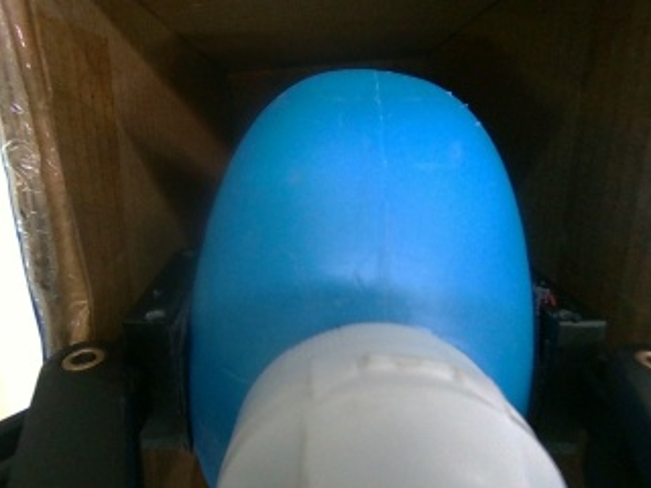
From where this photo was taken, how far away is the surface at (493, 326) (inches)? No need to be exact. Spell it out.

Three inches.

From where this photo was taken, how far away is the surface at (558, 133) (inches)? No need to be exact. Spell it out.

Four inches.

From where this photo was taken, how far away is the surface at (578, 76) (inches)? No need to be exact. Spell it out.

Four inches.

From where this photo was taken, how far away is the surface at (566, 442) (inches)? No need to be exact. Spell it out.

Three inches.

